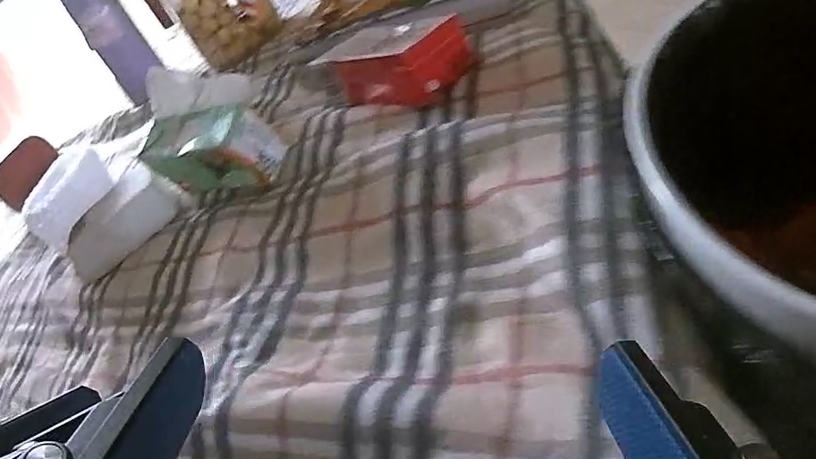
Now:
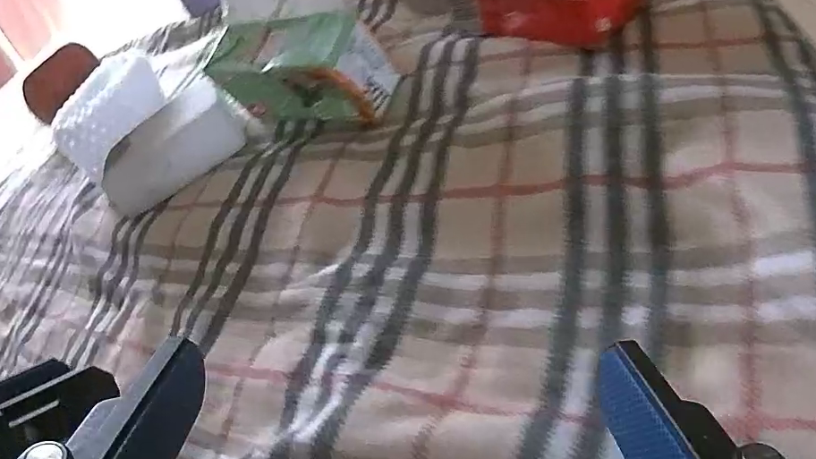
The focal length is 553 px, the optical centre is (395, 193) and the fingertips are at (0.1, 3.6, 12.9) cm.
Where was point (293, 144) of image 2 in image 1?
[212, 209]
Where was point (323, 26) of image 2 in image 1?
[220, 116]
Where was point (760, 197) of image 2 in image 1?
[528, 204]
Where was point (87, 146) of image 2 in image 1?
[53, 226]
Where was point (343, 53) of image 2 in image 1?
[235, 135]
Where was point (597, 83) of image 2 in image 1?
[421, 134]
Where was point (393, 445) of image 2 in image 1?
[266, 406]
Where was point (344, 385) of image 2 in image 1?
[239, 374]
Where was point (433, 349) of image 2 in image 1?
[302, 345]
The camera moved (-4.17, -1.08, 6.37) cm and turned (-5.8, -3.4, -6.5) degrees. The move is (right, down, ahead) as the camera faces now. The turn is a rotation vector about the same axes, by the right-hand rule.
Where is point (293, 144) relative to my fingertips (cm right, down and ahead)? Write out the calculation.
Same point in image 1: (212, 209)
Lens distortion: too large to triangulate
Depth by eye ≈ 26.8 cm
Right of the camera = (x - centre x) · depth / focal length = (293 - 395) · 26.8 / 553 = -4.9 cm
Down from the camera = (y - centre y) · depth / focal length = (144 - 193) · 26.8 / 553 = -2.4 cm
From the fingertips = (right, down, depth) - fingertips = (-4.9, -2.4, 26.8) - (0.1, 3.6, 12.9) = (-5.0, -6.0, 13.9) cm
Between the fingers? no
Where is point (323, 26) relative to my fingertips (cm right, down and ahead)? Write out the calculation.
Same point in image 1: (220, 116)
Lens distortion: too large to triangulate
Depth by eye ≈ 23.1 cm
Right of the camera ≈ -3.1 cm
Down from the camera ≈ -7.3 cm
From the fingertips = (right, down, depth) - fingertips = (-3.1, -7.3, 23.1) - (0.1, 3.6, 12.9) = (-3.2, -10.9, 10.2) cm
Between the fingers? no
